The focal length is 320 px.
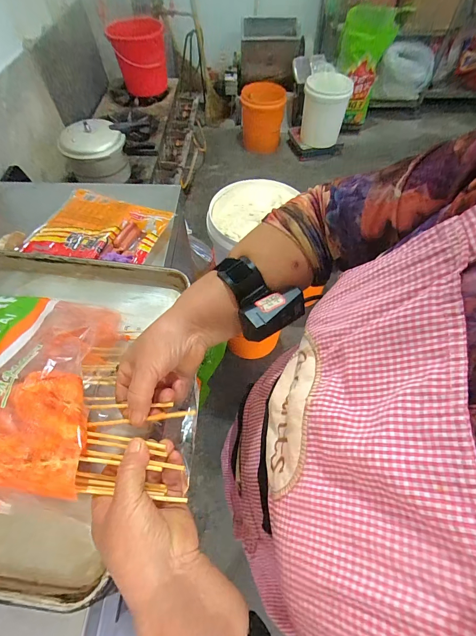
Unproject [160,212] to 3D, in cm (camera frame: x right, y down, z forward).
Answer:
(-18.5, -25.2, 76.8)

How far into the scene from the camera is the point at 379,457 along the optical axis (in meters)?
0.180

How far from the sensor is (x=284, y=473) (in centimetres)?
24.4

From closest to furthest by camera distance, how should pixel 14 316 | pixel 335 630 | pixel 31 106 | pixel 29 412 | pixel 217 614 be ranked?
pixel 335 630 → pixel 217 614 → pixel 29 412 → pixel 14 316 → pixel 31 106

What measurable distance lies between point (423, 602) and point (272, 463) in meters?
0.138

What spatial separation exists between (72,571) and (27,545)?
2.30 inches

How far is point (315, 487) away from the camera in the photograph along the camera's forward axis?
0.216 m

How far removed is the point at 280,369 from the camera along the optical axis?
0.399m

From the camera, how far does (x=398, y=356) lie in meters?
0.205

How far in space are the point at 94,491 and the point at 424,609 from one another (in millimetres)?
250

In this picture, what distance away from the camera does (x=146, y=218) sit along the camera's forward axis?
29.79 inches

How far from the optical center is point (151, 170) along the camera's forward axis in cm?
170.1

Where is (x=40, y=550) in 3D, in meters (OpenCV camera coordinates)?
(-0.204, 0.240, 0.331)

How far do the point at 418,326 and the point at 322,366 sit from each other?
7.8cm

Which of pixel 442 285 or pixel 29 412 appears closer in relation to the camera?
pixel 442 285

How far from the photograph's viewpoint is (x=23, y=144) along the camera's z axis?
136.5 cm

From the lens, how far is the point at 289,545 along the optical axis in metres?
0.213

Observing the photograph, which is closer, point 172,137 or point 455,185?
point 455,185

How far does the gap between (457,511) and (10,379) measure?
34.8 centimetres

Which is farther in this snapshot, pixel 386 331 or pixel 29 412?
pixel 29 412

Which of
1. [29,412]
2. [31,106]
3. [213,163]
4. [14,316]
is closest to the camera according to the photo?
[29,412]

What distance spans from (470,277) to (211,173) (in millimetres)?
2378

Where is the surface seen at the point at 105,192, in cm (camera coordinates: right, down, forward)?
(-36.4, -34.5, 87.8)
